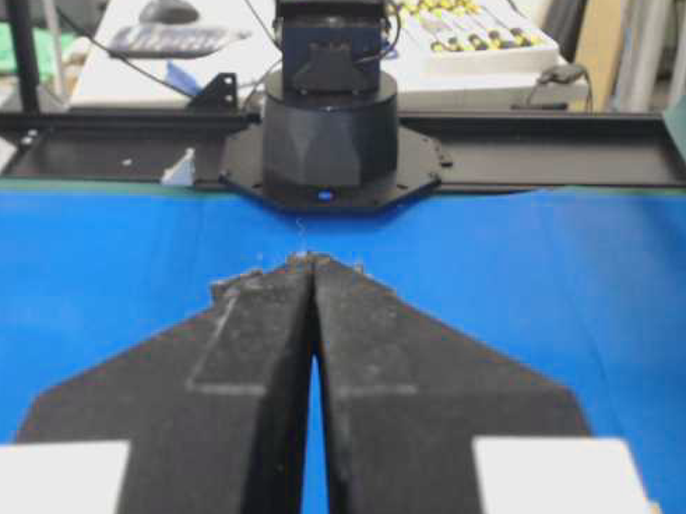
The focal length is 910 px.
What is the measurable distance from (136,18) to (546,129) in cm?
71.8

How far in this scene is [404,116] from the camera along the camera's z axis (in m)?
0.967

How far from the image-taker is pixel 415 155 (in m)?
0.872

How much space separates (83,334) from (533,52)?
2.646ft

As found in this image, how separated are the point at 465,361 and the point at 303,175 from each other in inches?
28.77

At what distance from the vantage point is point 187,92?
1.117 m

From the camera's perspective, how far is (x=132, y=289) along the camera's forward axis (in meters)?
0.696

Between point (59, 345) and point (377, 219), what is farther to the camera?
point (377, 219)

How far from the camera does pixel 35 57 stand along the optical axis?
0.987m

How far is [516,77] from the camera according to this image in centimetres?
122.2

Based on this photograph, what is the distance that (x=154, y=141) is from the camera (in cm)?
95.8

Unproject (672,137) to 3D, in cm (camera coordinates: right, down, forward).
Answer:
(33.3, -12.1, 91.9)

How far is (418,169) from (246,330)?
75.6 centimetres

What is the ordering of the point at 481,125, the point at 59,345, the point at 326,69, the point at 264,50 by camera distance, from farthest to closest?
1. the point at 264,50
2. the point at 481,125
3. the point at 326,69
4. the point at 59,345

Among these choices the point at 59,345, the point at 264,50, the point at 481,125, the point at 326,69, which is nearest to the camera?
the point at 59,345

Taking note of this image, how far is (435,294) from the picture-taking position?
693 millimetres

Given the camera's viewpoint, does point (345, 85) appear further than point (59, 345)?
Yes

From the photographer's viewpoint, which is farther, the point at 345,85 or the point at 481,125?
the point at 481,125

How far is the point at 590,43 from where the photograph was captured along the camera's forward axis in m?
3.086

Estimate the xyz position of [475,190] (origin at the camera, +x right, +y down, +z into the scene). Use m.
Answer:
(0.124, -0.061, 0.845)

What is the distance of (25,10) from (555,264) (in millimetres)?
623

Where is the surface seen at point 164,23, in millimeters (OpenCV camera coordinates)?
(-270, -353, 1357)

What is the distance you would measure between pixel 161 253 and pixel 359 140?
201mm
